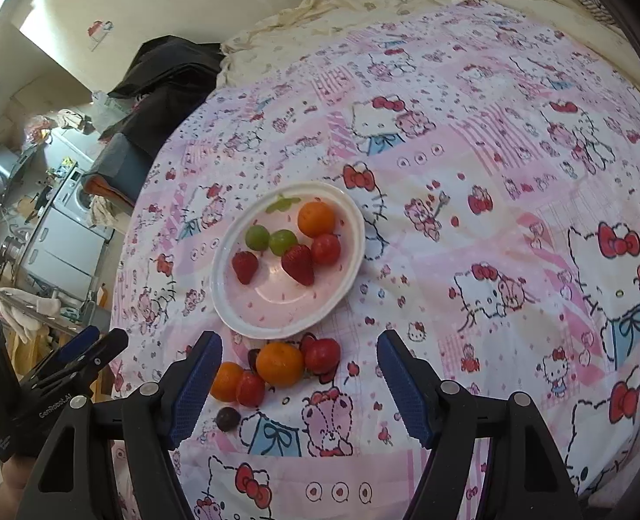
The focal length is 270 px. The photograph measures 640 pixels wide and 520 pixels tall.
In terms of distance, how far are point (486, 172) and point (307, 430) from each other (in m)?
0.294

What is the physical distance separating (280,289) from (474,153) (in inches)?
10.47

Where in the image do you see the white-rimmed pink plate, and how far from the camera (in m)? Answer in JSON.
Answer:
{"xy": [227, 306], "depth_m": 0.297}

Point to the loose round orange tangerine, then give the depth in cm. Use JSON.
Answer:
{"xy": [280, 364], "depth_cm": 22.0}

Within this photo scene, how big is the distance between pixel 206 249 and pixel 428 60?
19.66 inches

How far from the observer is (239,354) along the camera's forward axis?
27.3cm

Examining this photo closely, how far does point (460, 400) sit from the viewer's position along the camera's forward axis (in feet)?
0.219

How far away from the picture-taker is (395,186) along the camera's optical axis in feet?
0.896

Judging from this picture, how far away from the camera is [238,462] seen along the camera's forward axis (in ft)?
0.618

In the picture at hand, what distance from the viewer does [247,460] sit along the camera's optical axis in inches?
7.41

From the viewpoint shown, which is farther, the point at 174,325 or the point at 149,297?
the point at 149,297

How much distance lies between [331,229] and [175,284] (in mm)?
249

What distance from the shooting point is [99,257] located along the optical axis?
199.8 cm

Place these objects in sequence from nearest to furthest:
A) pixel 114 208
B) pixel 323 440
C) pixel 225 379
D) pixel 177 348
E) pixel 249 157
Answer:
1. pixel 323 440
2. pixel 225 379
3. pixel 177 348
4. pixel 249 157
5. pixel 114 208

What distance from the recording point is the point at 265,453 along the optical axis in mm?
190

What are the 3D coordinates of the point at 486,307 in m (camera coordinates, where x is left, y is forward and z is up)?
(-0.130, 0.178, -0.036)

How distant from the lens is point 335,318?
0.821 feet

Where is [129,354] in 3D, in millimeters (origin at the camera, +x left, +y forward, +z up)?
(282, 310, -142)

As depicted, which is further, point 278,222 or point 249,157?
point 249,157
